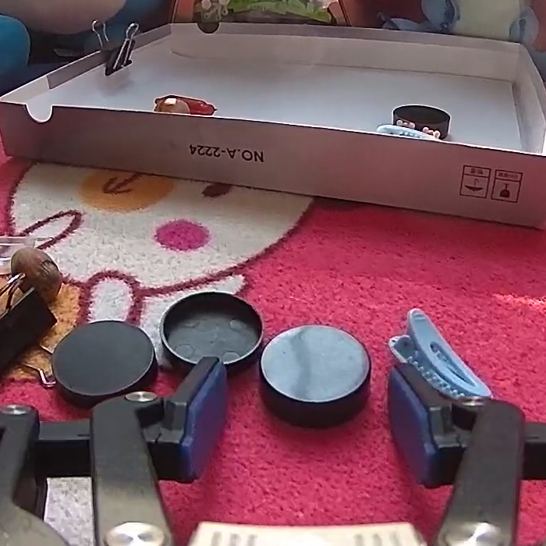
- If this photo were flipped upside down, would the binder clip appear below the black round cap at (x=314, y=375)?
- yes
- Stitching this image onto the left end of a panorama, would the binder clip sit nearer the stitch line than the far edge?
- no
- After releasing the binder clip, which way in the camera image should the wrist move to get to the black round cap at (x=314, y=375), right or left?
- right
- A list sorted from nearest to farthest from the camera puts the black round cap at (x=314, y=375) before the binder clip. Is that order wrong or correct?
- correct
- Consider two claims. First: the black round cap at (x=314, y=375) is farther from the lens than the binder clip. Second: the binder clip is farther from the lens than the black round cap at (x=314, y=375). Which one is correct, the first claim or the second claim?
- the second claim
